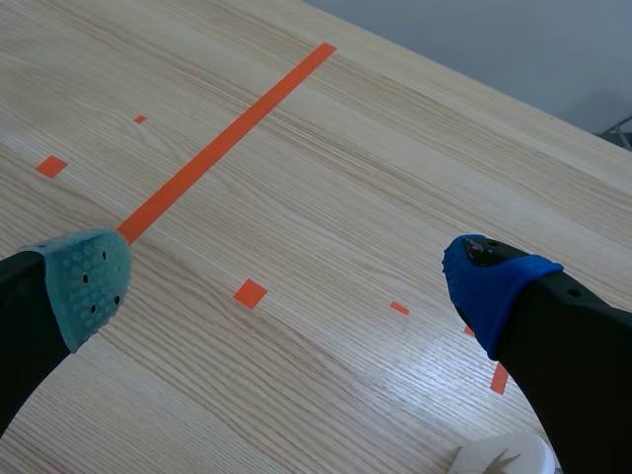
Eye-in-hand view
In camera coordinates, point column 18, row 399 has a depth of 0.078 m.
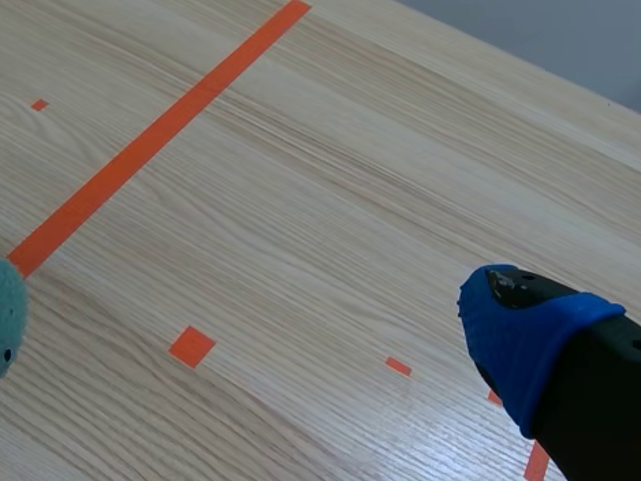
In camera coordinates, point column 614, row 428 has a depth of 0.077 m.
